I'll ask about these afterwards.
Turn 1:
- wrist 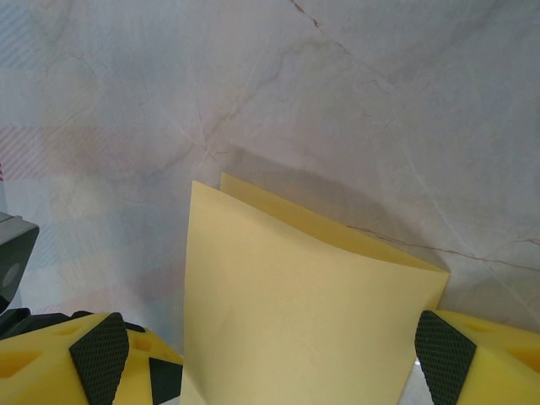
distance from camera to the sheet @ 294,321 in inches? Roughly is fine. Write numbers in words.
five inches
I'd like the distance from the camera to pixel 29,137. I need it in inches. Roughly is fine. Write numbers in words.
fourteen inches
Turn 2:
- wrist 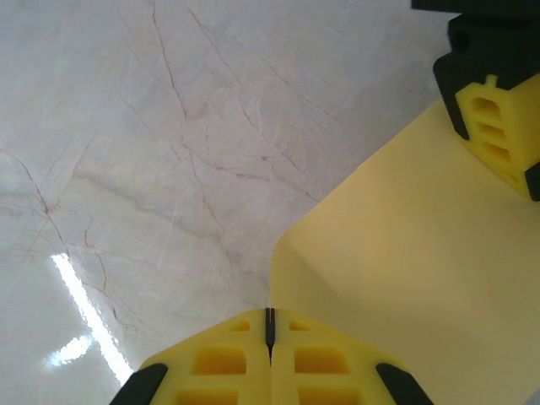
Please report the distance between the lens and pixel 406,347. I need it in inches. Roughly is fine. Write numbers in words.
five inches
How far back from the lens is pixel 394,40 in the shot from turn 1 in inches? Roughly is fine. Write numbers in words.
three inches
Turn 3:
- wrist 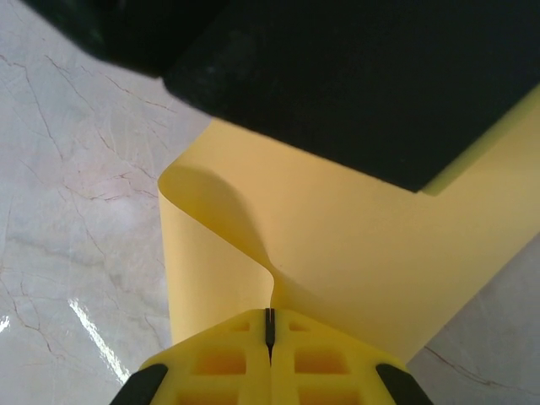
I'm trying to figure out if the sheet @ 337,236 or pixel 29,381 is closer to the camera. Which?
the sheet @ 337,236
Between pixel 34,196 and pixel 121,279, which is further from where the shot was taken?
pixel 34,196
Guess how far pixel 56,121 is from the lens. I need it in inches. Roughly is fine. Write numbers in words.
six inches
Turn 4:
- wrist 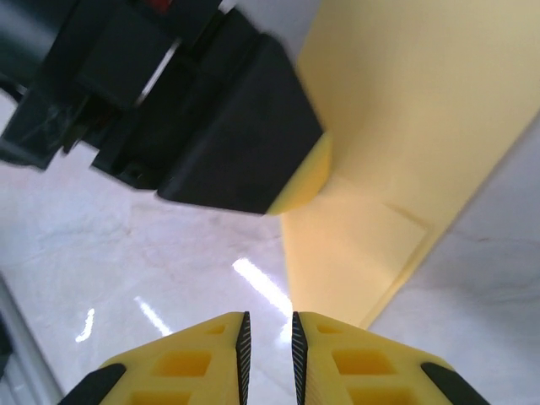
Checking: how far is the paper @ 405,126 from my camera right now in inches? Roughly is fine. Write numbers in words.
five inches
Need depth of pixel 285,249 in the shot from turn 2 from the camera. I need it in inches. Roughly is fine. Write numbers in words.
five inches
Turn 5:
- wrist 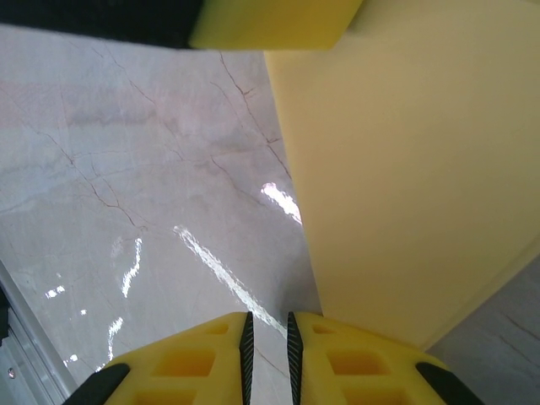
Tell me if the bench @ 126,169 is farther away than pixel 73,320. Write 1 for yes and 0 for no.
0
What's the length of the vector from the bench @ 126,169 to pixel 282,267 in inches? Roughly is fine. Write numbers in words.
three inches
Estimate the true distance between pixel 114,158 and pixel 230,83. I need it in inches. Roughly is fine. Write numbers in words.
three inches
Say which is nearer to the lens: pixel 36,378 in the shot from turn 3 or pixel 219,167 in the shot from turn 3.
pixel 219,167 in the shot from turn 3
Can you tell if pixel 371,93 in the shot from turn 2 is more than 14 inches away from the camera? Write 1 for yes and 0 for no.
0
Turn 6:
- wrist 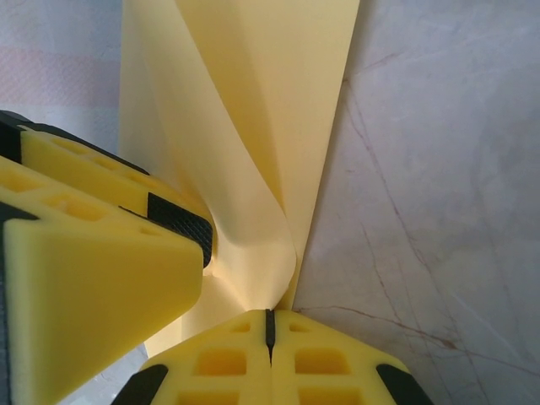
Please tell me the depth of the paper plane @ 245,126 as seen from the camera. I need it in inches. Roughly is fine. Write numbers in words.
three inches
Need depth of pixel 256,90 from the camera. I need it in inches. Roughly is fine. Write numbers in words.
three inches
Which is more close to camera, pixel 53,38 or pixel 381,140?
pixel 381,140
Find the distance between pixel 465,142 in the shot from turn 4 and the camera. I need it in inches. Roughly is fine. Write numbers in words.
five inches
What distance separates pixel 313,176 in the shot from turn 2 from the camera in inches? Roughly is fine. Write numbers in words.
five inches
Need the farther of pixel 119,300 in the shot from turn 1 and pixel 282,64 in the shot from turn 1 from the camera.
pixel 119,300 in the shot from turn 1
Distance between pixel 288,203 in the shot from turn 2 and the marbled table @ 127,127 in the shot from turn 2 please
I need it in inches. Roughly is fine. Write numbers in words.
three inches
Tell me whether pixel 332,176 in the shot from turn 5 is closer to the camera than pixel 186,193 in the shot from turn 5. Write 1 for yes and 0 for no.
1
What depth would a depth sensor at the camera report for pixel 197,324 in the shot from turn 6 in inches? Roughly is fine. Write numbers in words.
four inches
